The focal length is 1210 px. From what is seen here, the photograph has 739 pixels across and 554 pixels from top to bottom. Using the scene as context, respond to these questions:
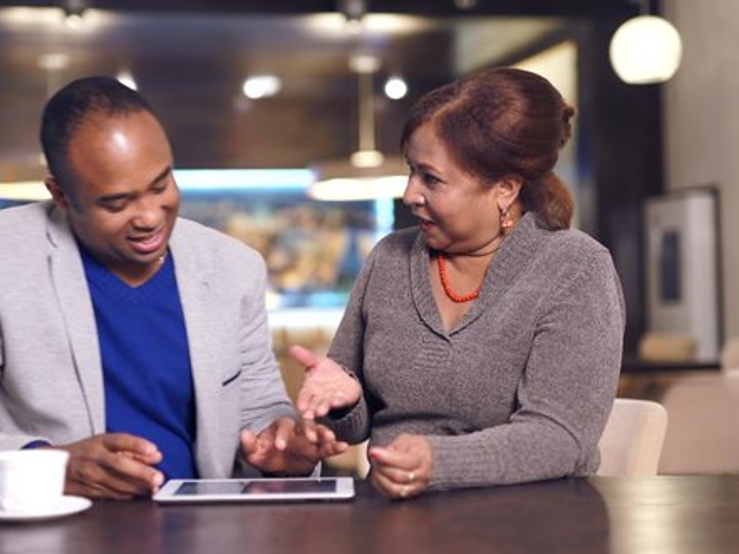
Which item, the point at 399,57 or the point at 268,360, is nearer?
the point at 268,360

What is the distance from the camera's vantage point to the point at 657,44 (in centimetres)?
649

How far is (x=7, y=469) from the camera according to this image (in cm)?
142

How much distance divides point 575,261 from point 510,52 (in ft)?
27.5

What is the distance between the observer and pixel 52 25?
908 cm

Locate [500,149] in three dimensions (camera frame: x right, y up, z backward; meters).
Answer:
(0.21, 0.21, -1.97)

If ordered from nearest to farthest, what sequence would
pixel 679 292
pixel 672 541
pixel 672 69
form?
1. pixel 672 541
2. pixel 672 69
3. pixel 679 292

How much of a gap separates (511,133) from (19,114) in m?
9.27

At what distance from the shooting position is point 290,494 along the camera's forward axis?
154 cm

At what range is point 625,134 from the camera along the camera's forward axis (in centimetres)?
892

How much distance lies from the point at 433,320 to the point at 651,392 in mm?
3470

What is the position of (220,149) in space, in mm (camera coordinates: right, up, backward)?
(-1367, 1168, -11039)

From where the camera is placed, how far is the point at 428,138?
78.8 inches

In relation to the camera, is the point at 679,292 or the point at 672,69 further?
the point at 679,292

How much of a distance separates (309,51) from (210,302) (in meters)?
8.25

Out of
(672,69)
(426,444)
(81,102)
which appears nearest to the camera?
(426,444)

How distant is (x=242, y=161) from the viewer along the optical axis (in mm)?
11118

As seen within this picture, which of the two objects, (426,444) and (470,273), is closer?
(426,444)

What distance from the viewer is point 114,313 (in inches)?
78.3

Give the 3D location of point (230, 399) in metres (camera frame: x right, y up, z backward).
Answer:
(-0.24, -0.21, -2.06)

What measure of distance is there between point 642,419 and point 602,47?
7158 millimetres

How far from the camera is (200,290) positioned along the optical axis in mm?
2045

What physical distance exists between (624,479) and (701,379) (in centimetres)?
315
